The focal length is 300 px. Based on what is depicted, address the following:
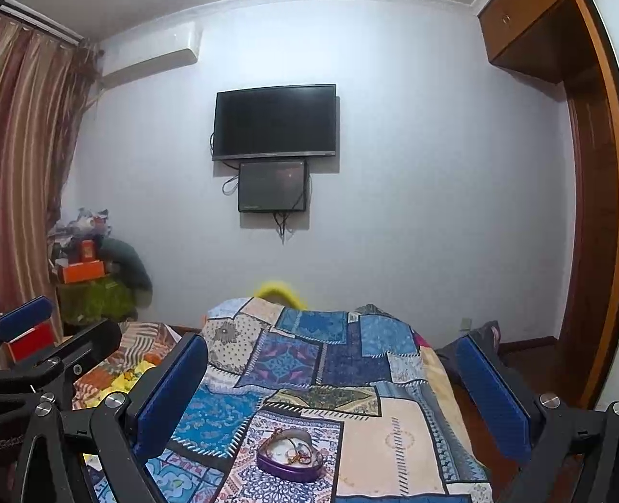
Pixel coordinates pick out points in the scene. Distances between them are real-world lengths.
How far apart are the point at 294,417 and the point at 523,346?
199.4 cm

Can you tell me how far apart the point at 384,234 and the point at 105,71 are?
2.379m

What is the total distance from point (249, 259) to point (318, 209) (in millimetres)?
512

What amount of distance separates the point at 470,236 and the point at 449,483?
1.583 meters

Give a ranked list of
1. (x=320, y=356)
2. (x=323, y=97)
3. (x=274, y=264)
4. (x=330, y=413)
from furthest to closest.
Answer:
1. (x=274, y=264)
2. (x=323, y=97)
3. (x=320, y=356)
4. (x=330, y=413)

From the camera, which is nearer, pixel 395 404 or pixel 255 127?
pixel 395 404

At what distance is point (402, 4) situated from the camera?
1.436m

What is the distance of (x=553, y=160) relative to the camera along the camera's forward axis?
147.7cm

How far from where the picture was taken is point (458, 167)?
1.572m

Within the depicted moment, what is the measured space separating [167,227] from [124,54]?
1.403 m

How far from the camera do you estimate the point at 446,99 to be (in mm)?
1518

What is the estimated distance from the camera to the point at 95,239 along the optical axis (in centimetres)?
146.3

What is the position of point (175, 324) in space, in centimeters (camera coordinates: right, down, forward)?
(-93.1, 49.9, 187.0)

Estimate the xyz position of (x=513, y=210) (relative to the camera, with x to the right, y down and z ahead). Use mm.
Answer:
(1295, -270, 1567)

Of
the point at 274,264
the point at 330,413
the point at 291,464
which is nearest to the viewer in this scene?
the point at 291,464

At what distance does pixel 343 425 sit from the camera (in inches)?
19.37

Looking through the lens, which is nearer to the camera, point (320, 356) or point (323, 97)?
point (320, 356)

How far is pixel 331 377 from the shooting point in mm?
760

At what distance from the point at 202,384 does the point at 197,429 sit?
0.731ft

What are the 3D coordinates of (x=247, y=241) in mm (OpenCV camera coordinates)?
(-369, -57, 1751)

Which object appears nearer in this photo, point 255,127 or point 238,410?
point 238,410

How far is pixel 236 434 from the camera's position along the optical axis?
44.1 centimetres

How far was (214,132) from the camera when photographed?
5.263 feet
